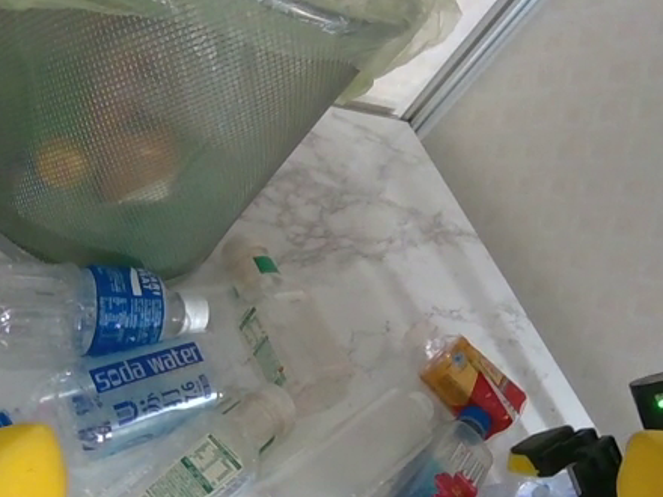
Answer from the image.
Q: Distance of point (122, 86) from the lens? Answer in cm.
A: I'd say 31.8 cm.
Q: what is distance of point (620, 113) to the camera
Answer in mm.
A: Approximately 769 mm.
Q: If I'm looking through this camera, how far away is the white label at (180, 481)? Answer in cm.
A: About 33.9 cm.
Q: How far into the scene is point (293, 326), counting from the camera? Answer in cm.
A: Maybe 47.6 cm.
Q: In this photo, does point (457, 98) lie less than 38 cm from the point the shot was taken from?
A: Nope
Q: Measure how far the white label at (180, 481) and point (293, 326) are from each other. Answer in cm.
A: That's roughly 16.6 cm.
